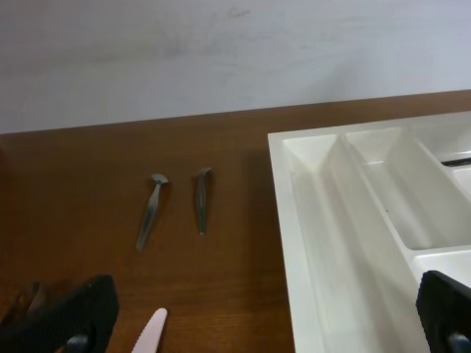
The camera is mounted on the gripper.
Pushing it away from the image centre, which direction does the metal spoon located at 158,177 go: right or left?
left
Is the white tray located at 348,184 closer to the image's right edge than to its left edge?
yes
